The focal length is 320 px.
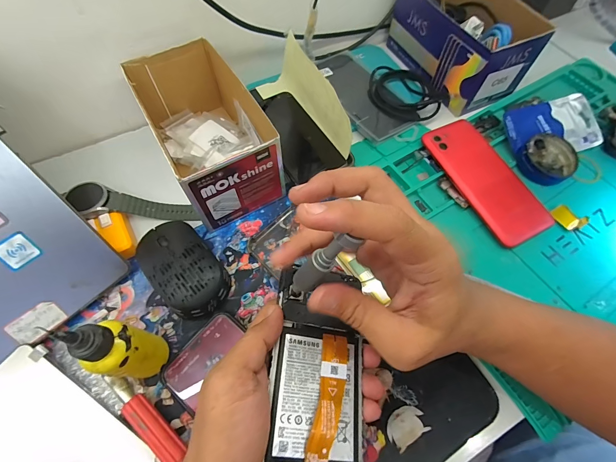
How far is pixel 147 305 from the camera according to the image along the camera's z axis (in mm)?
308

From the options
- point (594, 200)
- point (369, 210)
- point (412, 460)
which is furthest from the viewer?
point (594, 200)

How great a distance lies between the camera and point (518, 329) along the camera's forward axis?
21.5 centimetres

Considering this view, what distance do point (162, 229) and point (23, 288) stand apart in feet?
0.395

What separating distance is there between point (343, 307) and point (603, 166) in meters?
0.418

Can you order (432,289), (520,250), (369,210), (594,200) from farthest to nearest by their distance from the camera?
(594,200), (520,250), (432,289), (369,210)

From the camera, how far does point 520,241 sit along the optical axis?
337mm

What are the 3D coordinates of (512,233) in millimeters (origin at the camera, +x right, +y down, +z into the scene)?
(219, 2, 338)

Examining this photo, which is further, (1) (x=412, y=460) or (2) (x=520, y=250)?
(2) (x=520, y=250)

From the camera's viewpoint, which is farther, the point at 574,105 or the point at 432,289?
the point at 574,105

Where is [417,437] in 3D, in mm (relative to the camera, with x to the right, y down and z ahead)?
(90, 171, 260)

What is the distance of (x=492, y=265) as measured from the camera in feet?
1.097

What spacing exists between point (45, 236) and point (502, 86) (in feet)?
1.774

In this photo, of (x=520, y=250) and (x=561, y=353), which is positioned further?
(x=520, y=250)

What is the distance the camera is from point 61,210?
279 mm

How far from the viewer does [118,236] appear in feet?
1.059

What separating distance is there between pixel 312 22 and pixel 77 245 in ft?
1.154

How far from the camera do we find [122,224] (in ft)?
1.085

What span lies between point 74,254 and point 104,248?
24mm

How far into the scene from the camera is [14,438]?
0.242 meters

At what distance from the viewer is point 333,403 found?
0.222m

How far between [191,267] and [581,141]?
494mm

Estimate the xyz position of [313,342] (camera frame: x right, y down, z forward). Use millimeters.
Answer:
(4, 85, 239)
